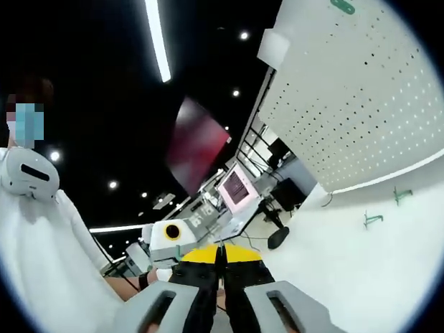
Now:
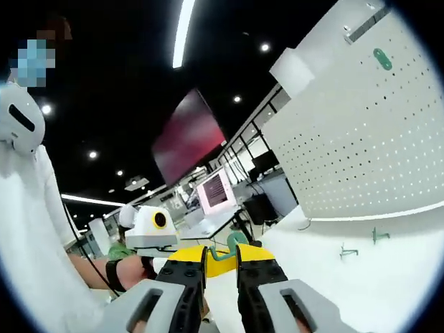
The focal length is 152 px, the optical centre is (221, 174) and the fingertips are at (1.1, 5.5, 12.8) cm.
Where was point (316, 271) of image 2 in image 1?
[343, 246]
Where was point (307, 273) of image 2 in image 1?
[334, 249]
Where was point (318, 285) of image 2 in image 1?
[346, 261]
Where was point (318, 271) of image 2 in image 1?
[345, 246]
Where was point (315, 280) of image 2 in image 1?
[342, 256]
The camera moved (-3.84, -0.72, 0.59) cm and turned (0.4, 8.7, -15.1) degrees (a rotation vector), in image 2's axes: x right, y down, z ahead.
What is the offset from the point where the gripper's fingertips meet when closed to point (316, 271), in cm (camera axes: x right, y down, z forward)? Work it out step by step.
In image 1: (343, 246)
Lens distortion: noticeable, but triangulation still works here
Without the rotation = (343, 246) rotated by (-0.4, -8.7, 15.1) degrees = (289, 265)
Shift in x = 289 - 316 = -27 px
Pixels from centre = 289 - 221 = 68 px
Depth = (focal length * move right - pixels from centre * move ahead) / shift = (152 * (-3.84) - 68 * 0.59) / (-27) = (-583.68 - 40.12) / (-27) = -623.8 / (-27) = 23.1 cm
Right of the camera ~ 20.8 cm
Down from the camera ~ 21.2 cm
From the fingertips = (right, down, depth) - fingertips = (20.8, 21.2, 23.1) - (1.1, 5.5, 12.8) = (19.7, 15.7, 10.3) cm
Between the fingers? no
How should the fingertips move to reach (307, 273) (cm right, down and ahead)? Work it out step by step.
In image 1: (334, 249)
Lens distortion: noticeable, but triangulation still works here
Without the rotation = (334, 249) rotated by (-0.4, -8.7, 15.1) degrees = (281, 266)
Shift in x = 281 - 307 = -26 px
Pixels from centre = 281 - 221 = 60 px
Depth = (focal length * move right - pixels from centre * move ahead) / shift = (152 * (-3.84) - 60 * 0.59) / (-26) = (-583.68 - 35.4) / (-26) = -619.08 / (-26) = 23.8 cm
Right of the camera ~ 18.6 cm
Down from the camera ~ 21.4 cm
From the fingertips = (right, down, depth) - fingertips = (18.6, 21.4, 23.8) - (1.1, 5.5, 12.8) = (17.5, 15.9, 11.0) cm
Between the fingers? no
